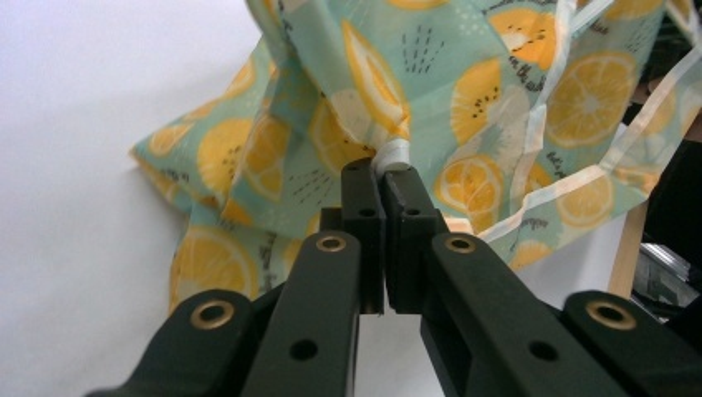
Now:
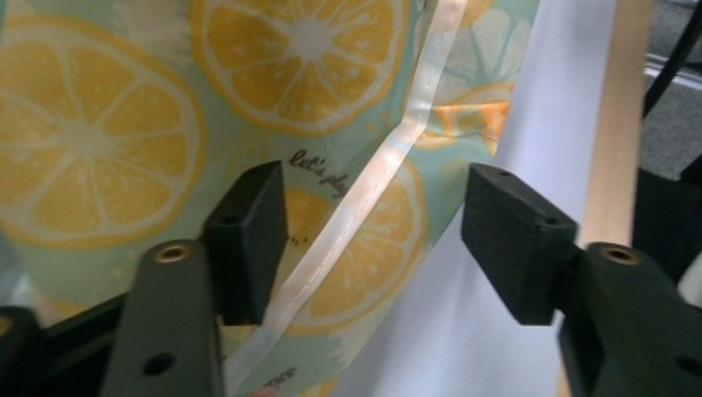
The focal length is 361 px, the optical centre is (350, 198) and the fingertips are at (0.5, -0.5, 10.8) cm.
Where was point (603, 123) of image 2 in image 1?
[618, 257]
